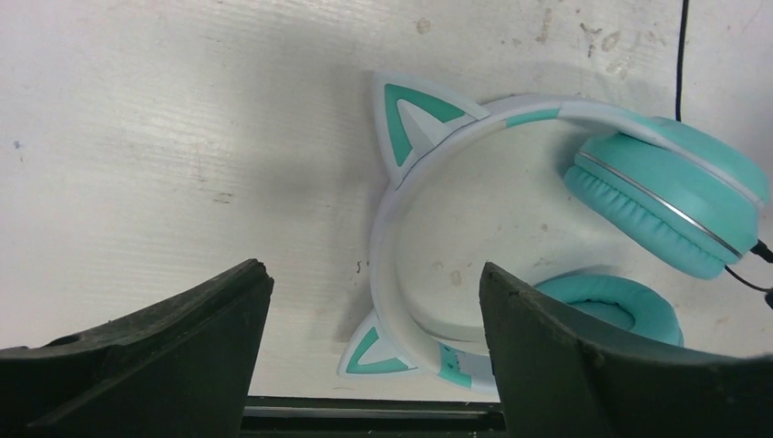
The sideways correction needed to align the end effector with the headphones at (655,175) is 12.3 centimeters right.
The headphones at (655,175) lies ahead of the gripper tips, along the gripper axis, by 4.3 centimeters.
